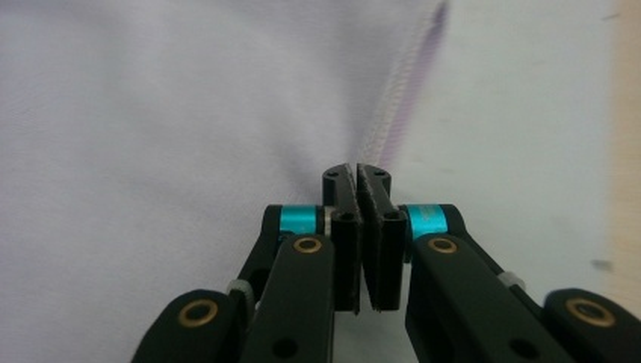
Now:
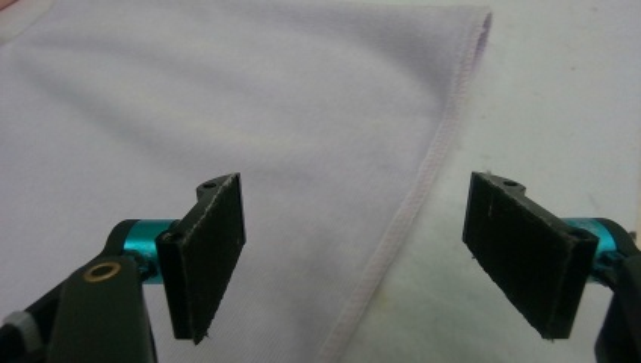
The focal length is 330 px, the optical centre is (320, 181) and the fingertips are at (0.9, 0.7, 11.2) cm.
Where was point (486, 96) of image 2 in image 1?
[446, 93]
